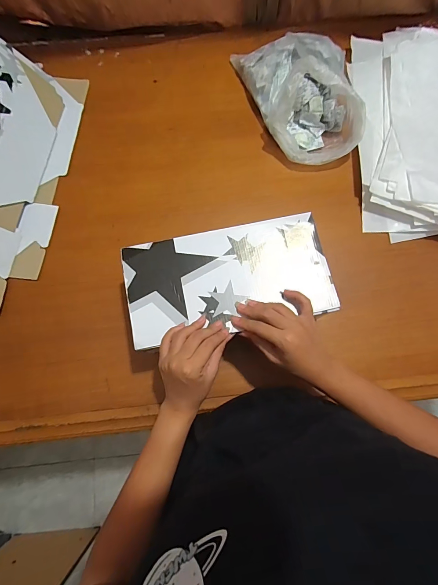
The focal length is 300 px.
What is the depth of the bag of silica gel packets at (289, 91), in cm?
54.7
